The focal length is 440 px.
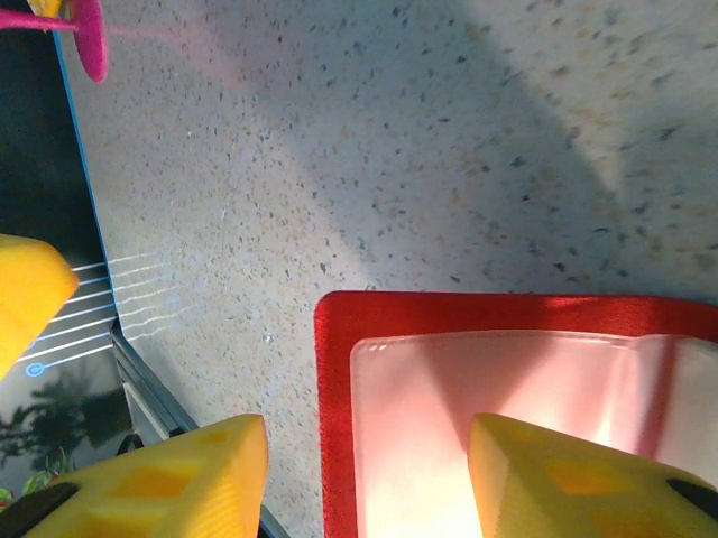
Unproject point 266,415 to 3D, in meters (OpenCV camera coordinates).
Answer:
(-0.054, 0.082, 0.253)

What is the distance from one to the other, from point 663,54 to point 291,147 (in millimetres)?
123

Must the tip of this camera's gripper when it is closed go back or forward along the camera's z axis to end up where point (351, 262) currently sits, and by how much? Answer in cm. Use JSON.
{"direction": "forward", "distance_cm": 6.7}

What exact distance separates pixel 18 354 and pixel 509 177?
5.53 inches

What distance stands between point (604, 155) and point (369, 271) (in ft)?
0.274

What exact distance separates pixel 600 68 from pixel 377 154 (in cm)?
6.7

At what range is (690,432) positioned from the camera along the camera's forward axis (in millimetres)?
87

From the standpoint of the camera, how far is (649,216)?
0.087 m

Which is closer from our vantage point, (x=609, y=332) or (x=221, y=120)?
(x=609, y=332)

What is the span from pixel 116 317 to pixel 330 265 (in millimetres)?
489

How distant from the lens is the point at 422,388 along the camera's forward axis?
0.301ft

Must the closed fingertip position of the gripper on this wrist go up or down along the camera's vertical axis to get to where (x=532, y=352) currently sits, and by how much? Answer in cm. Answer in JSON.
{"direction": "up", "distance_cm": 1.8}

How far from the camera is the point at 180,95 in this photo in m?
0.233

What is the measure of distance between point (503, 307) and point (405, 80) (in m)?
0.072

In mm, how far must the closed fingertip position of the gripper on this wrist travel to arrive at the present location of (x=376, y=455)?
5

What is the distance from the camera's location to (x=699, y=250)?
0.082m

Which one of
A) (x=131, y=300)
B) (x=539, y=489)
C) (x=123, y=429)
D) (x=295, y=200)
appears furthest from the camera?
(x=123, y=429)

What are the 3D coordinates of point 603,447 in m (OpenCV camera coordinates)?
(0.041, 0.029, 0.073)

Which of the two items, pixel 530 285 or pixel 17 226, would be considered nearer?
pixel 530 285

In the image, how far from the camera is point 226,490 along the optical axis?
0.069 meters

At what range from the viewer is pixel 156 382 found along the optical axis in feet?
1.482

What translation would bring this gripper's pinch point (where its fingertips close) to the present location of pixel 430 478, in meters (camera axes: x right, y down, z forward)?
(0.014, 0.011, 0.004)

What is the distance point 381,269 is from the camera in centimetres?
14.9

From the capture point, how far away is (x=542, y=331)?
0.090 m

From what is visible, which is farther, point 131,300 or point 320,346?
point 131,300

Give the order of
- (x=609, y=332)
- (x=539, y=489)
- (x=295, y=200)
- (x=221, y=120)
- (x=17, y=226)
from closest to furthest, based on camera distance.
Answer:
(x=539, y=489)
(x=609, y=332)
(x=295, y=200)
(x=221, y=120)
(x=17, y=226)

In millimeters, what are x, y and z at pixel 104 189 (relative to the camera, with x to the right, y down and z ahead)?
(-238, -78, 405)
